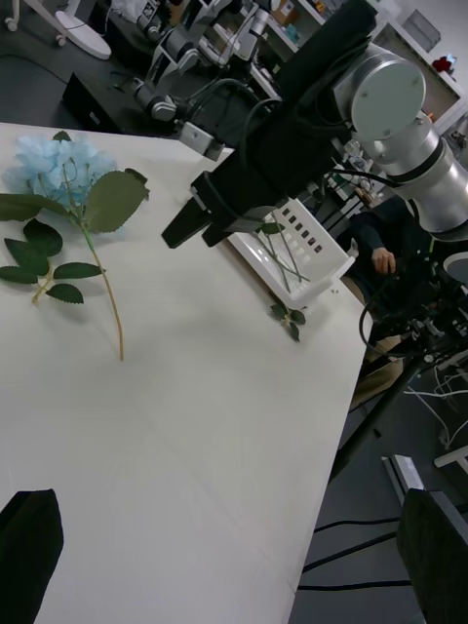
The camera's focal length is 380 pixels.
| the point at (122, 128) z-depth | 216 cm |
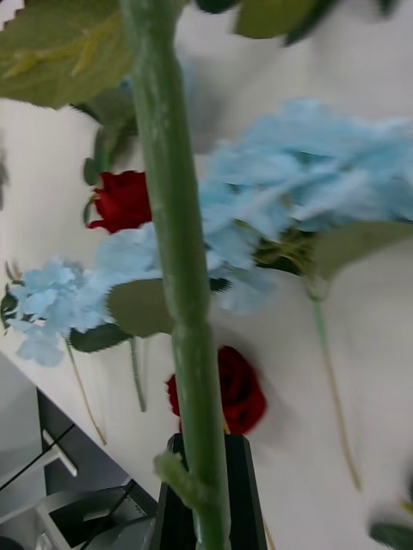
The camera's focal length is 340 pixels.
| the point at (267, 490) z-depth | 33 cm |
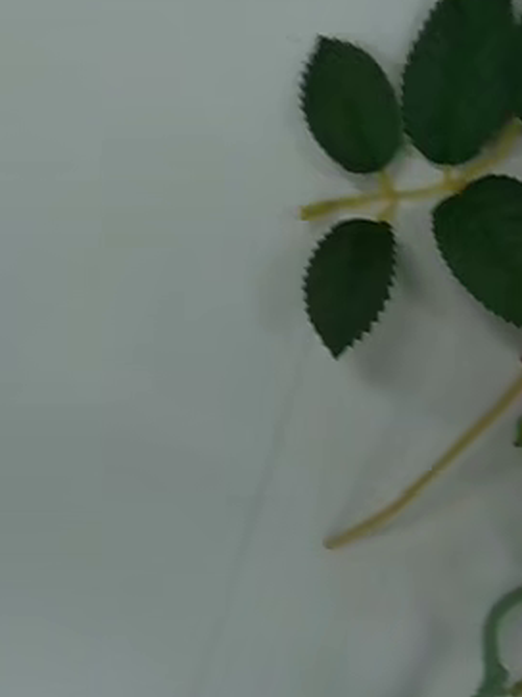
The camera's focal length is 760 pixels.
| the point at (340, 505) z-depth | 26 cm |
